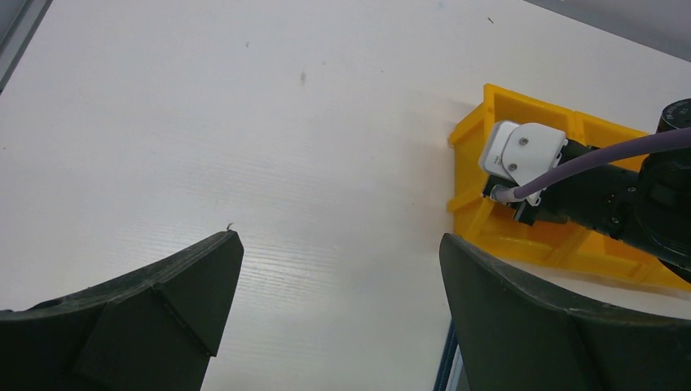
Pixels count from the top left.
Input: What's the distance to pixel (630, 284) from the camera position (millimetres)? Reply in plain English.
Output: The camera sees pixel (630, 284) at a depth of 449mm.
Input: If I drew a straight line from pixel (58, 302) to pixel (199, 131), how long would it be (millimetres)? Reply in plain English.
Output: The direct distance between pixel (58, 302) and pixel (199, 131) works out to 307mm.
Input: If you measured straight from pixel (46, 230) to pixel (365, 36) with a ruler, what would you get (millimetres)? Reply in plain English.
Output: The real-world distance between pixel (46, 230) and pixel (365, 36) is approximately 399mm.
